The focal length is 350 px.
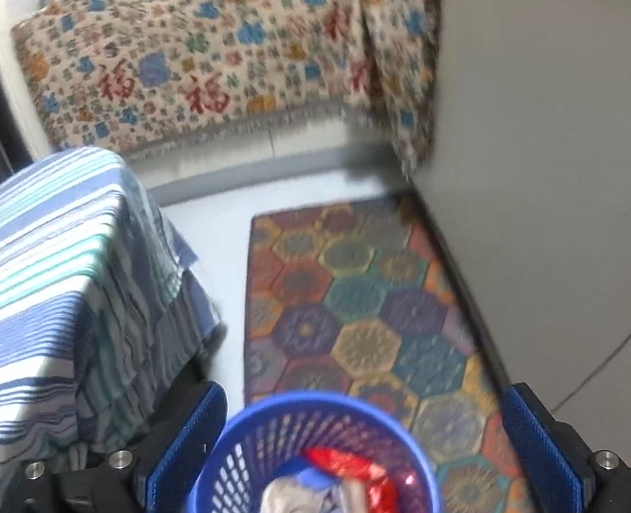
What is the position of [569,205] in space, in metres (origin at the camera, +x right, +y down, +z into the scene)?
(0.268, -0.062, 0.300)

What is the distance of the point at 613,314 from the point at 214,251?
2.955 ft

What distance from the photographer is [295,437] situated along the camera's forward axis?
0.39 m

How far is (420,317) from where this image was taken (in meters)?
0.70

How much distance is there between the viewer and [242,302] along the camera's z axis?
794 millimetres

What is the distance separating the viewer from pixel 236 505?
0.34m

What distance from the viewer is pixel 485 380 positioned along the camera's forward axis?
0.57m

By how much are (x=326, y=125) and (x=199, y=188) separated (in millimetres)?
459

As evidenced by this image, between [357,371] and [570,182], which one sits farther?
[357,371]

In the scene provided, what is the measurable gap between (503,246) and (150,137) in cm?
94.9

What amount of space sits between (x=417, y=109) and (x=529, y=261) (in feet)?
1.28

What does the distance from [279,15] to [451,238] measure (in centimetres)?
68.1

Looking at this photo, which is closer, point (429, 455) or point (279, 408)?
point (279, 408)

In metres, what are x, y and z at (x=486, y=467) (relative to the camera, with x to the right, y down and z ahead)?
(0.278, 0.351, 0.454)

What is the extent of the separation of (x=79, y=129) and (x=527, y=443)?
46.58 inches

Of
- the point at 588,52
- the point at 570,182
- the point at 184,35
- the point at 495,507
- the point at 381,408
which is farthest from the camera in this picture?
the point at 184,35

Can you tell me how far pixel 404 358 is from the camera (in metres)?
0.64

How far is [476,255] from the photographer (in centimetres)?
55.6

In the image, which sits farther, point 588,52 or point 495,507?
point 495,507

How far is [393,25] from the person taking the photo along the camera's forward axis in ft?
1.88

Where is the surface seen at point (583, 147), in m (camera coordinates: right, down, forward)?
(0.262, -0.118, 0.262)

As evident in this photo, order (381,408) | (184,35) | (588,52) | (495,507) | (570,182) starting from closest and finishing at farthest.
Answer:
(588,52) → (570,182) → (495,507) → (381,408) → (184,35)

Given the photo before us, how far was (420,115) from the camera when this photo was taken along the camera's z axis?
63.9 cm
